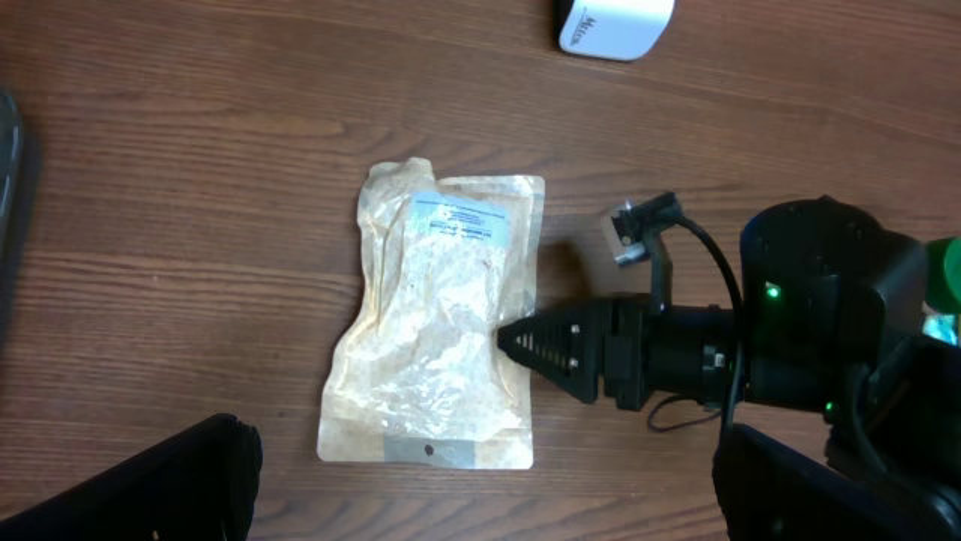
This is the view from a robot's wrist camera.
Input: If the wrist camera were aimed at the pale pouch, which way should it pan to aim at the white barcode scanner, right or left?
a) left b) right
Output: b) right
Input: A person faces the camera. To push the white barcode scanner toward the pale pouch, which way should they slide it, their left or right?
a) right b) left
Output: a) right
